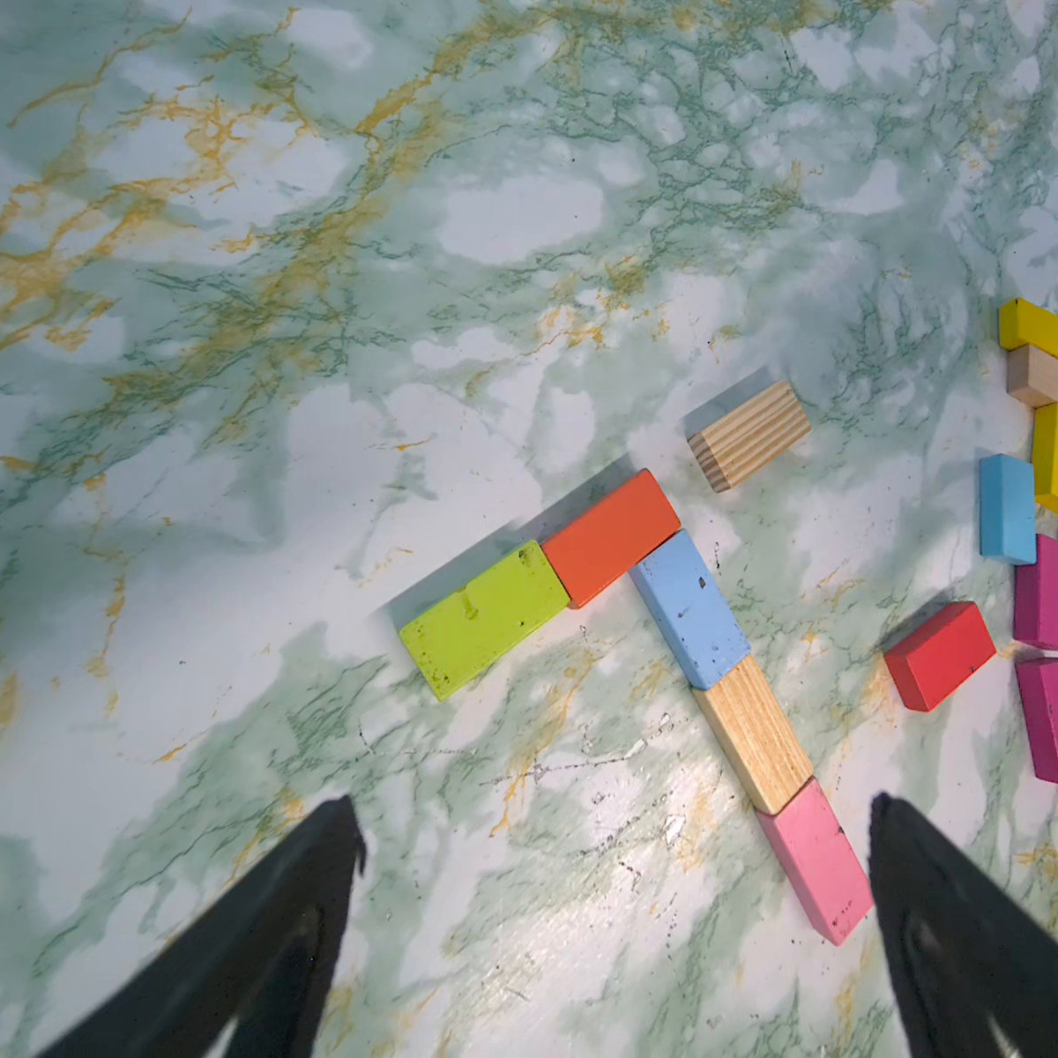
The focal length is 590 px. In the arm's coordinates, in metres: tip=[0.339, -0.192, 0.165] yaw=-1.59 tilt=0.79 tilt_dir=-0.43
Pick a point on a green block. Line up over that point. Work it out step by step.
Green block: pixel (477, 622)
Spot straight below the gripper: (459, 726)
Error right in the picture ≈ 0.002 m
Error up in the picture ≈ 0.036 m
Picture right, in the arm's axes = (cos(yaw), sin(yaw)) = (cos(-1.59), sin(-1.59)) = (-0.019, -1.000)
Picture up, in the arm's axes = (-sin(yaw), cos(yaw)) = (1.000, -0.019)
Move = error right × picture right + error up × picture up = 0.002 × (-0.019, -1.000) + 0.036 × (1.000, -0.019) = (0.036, -0.003) m
Target = tip + move = (0.339, -0.192) + (0.036, -0.003) = (0.375, -0.195) m
Length of the move = √(0.036² + (-0.003)²) = 0.036 m
Lined up to begin with (within 0.02 m)? 0.036 ≥ 0.02, so no
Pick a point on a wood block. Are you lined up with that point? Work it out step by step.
Wood block: pixel (735, 446)
Spot straight below the gripper: (459, 726)
Error right in the picture ≈ 0.121 m
Error up in the picture ≈ 0.114 m
Picture right, in the arm's axes = (cos(yaw), sin(yaw)) = (cos(-1.59), sin(-1.59)) = (-0.019, -1.000)
Picture up, in the arm's axes = (-sin(yaw), cos(yaw)) = (1.000, -0.019)
Move = error right × picture right + error up × picture up = 0.121 × (-0.019, -1.000) + 0.114 × (1.000, -0.019) = (0.112, -0.123) m
Target = tip + move = (0.339, -0.192) + (0.112, -0.123) = (0.451, -0.315) m
Length of the move = √(0.112² + (-0.123)²) = 0.166 m
Lined up (within 0.02 m)? 0.166 ≥ 0.02, so no
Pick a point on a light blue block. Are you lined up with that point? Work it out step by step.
Light blue block: pixel (676, 582)
Spot straight below the gripper: (459, 726)
Error right in the picture ≈ 0.088 m
Error up in the picture ≈ 0.054 m
Picture right, in the arm's axes = (cos(yaw), sin(yaw)) = (cos(-1.59), sin(-1.59)) = (-0.019, -1.000)
Picture up, in the arm's axes = (-sin(yaw), cos(yaw)) = (1.000, -0.019)
Move = error right × picture right + error up × picture up = 0.088 × (-0.019, -1.000) + 0.054 × (1.000, -0.019) = (0.052, -0.089) m
Target = tip + move = (0.339, -0.192) + (0.052, -0.089) = (0.391, -0.281) m
Length of the move = √(0.052² + (-0.089)²) = 0.103 m
Lined up (within 0.02 m)? 0.103 ≥ 0.02, so no
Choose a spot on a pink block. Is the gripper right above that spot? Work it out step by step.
Pink block: pixel (806, 835)
Spot straight below the gripper: (459, 726)
Error right in the picture ≈ 0.150 m
Error up in the picture ≈ -0.048 m
Picture right, in the arm's axes = (cos(yaw), sin(yaw)) = (cos(-1.59), sin(-1.59)) = (-0.019, -1.000)
Picture up, in the arm's axes = (-sin(yaw), cos(yaw)) = (1.000, -0.019)
Move = error right × picture right + error up × picture up = 0.150 × (-0.019, -1.000) + (-0.048) × (1.000, -0.019) = (-0.051, -0.149) m
Target = tip + move = (0.339, -0.192) + (-0.051, -0.149) = (0.288, -0.341) m
Length of the move = √((-0.051)² + (-0.149)²) = 0.157 m
Lined up (within 0.02 m)? 0.157 ≥ 0.02, so no
